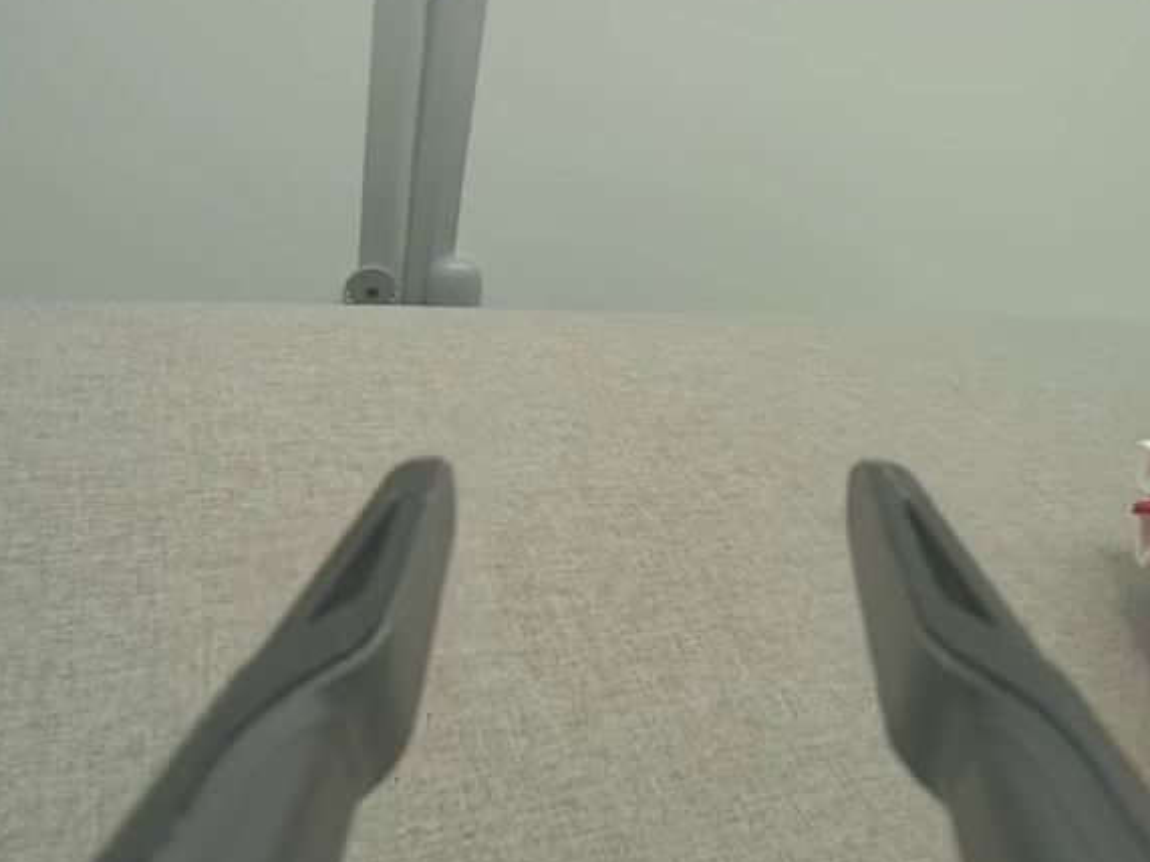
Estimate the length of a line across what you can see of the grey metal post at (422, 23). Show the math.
Physical span ≈ 7.3 cm
Edges: (372, 20), (485, 28)
Span in the image = √((485 - 372)² + (28 - 20)²) = 113 px
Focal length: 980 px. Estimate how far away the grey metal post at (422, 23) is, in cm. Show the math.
Depth = focal length · physical span / span in the image = 980 · 7.3 / 113 = 63.3 cm
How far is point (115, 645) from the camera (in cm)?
20.7
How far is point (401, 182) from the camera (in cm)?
68.2
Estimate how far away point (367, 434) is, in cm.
29.4
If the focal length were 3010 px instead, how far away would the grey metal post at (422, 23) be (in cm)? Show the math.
Depth = focal length · physical span / span in the image = 3010 · 7.3 / 113 = 194.5 cm
